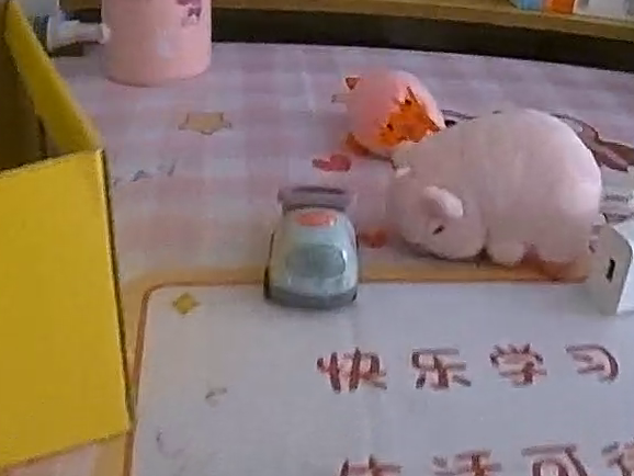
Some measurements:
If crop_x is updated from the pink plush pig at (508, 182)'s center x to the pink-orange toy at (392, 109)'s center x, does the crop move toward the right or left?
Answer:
left
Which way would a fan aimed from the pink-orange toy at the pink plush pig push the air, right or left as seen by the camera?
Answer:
right
